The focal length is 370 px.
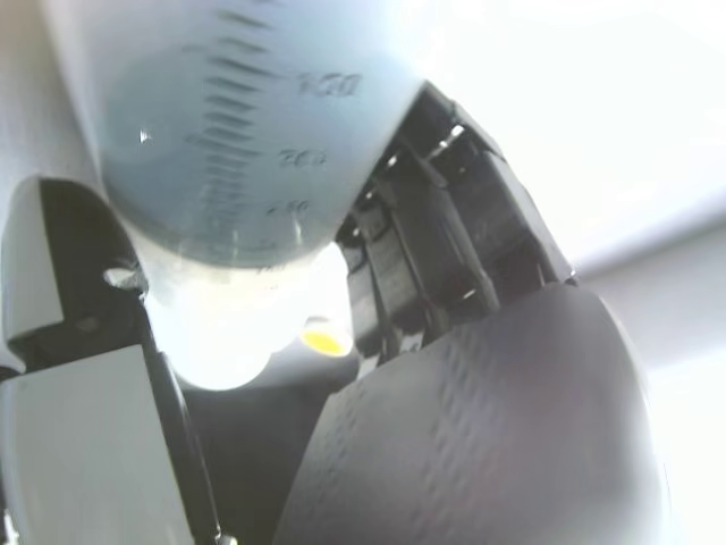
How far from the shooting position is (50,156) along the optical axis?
144 mm

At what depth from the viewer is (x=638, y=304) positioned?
30.3 centimetres

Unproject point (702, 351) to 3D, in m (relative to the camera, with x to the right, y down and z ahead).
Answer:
(0.235, 0.051, 0.267)

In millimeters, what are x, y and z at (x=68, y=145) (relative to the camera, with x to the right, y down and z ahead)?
(-123, -53, 141)

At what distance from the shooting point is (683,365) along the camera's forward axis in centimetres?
27.4

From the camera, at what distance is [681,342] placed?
0.278 metres

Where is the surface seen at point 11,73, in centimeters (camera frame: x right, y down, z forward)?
(-11.8, -6.6, 11.2)

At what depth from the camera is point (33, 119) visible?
0.128m

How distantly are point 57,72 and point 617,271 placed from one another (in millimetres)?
375

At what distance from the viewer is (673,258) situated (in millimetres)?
290

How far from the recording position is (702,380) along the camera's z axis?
265 mm

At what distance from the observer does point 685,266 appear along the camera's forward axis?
28.2 cm

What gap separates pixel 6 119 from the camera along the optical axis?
126 mm
